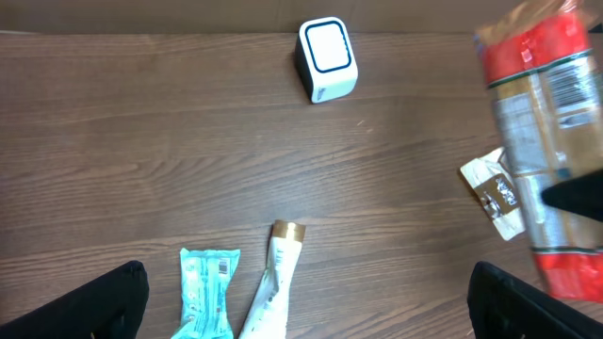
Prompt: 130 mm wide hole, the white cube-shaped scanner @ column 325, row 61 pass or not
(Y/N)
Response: Y

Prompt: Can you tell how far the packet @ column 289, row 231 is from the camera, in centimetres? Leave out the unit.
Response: 47.3

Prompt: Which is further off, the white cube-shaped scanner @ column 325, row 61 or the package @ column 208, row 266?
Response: white cube-shaped scanner

